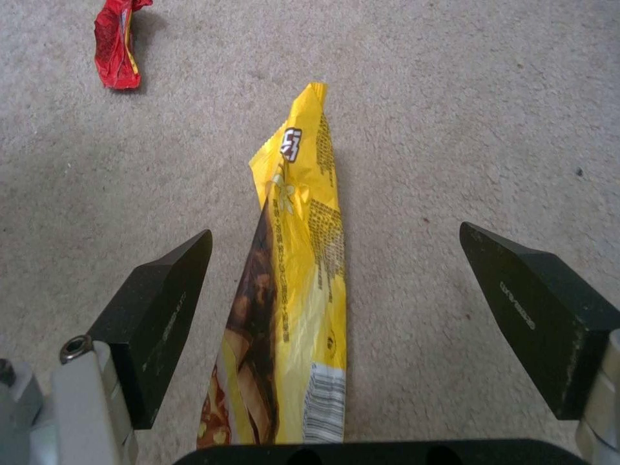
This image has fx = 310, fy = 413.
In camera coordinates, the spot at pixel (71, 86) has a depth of 23.6 cm.
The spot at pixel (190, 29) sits 25.1 cm from the camera.
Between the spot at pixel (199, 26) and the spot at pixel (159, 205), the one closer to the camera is the spot at pixel (159, 205).
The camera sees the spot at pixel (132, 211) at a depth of 20.3 cm.
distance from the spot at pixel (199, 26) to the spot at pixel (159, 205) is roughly 12.2 cm
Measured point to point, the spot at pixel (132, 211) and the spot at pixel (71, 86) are 10.4 cm apart.
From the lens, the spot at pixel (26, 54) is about 24.4 cm away.
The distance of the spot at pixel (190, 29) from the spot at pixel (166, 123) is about 7.2 cm.
